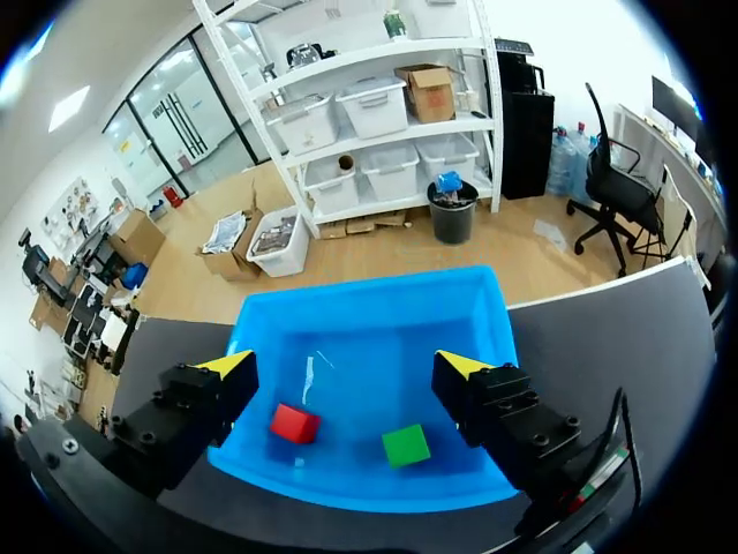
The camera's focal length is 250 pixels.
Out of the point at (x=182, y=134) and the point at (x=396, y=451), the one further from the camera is the point at (x=182, y=134).
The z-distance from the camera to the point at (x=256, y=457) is 0.16 m.
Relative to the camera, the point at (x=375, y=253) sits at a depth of 1.33 m.
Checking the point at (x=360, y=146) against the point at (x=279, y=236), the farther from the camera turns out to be the point at (x=279, y=236).
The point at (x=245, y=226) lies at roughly 1.43 m from the camera.
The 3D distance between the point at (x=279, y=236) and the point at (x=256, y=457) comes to 1.35 m.
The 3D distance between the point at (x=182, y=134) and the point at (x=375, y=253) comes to 3.42 m.
